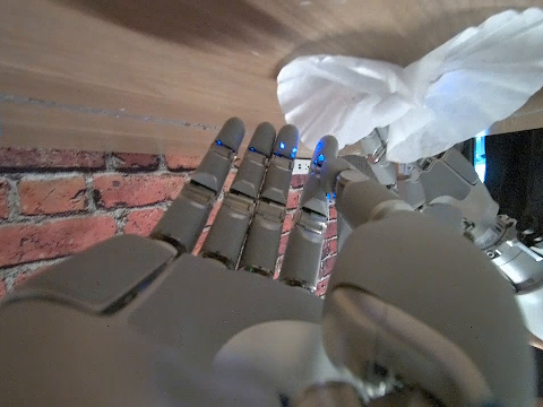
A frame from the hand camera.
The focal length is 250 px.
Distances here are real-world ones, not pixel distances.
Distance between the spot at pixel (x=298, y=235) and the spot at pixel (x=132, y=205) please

roughly 19 inches

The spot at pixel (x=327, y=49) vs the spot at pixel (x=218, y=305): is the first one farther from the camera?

Yes

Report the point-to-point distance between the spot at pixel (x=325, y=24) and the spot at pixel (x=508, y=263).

It comes to 12 inches.

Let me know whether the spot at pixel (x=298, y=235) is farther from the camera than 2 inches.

Yes

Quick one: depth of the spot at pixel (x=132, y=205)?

I'd say 20 inches.

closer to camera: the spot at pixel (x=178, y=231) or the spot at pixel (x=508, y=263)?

Closer: the spot at pixel (x=178, y=231)

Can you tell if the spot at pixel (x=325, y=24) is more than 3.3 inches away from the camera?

Yes

